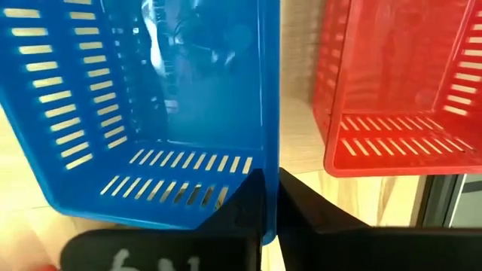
Q: in the gripper's own frame, how should the end effector translate to align with the red basket at x=397, y=108? A rough figure will do. Answer in a sentence.
You'd go 0.11 metres to the right and 0.01 metres up.
My fingers vs the blue basket at x=139, y=78: how far apart, left to right? A rough figure will do. Tell me briefly.
0.08 metres to the left or so.
How far past the fingertips, in the pointing direction, is the blue basket at x=139, y=78? A rough figure will do. Tell me briefly.
About 0.08 metres, forward only.
Forward gap along the tool axis between gripper tips and the red basket at x=397, y=108? A rough figure will do. Tell me briefly.
About 0.09 metres.
